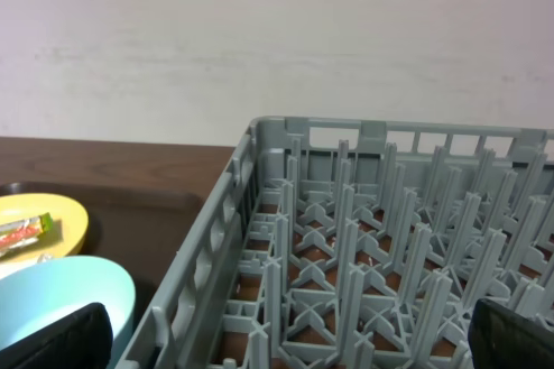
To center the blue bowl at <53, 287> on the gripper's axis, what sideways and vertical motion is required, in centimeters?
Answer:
left: 18.5 centimeters, then down: 11.3 centimeters
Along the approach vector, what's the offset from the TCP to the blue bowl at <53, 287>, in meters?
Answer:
approximately 0.162 meters
